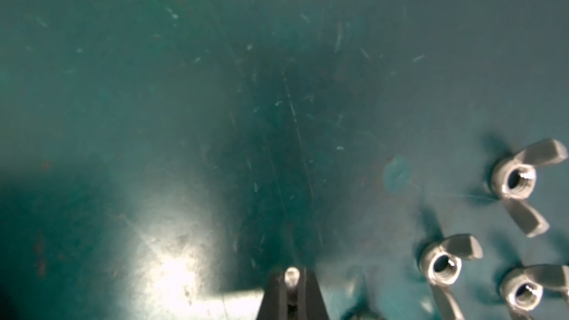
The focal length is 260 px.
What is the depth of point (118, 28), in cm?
9.3
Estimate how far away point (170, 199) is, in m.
0.100
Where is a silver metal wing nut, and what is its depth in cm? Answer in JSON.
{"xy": [515, 172], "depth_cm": 10.8}
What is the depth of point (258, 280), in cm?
10.7
